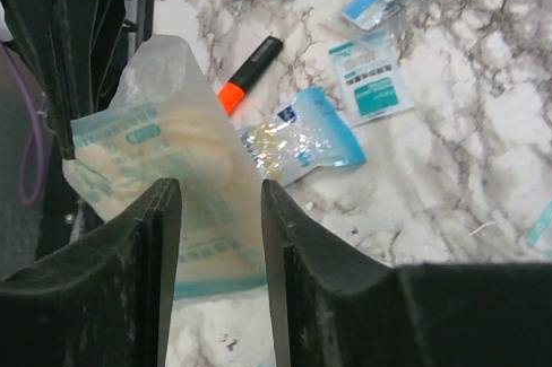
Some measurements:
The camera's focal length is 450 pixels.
1. the dressing packet near [372, 84] how wide
around 5.6 cm
2. I'm trying to figure out if the dressing packet near [372, 84] or the pale pouch near [166, 128] is closer to the camera. Which?
the pale pouch
3. Tell me how far it is between the pale pouch near [166, 128] and the orange-capped marker near [241, 82].
around 34.8 cm
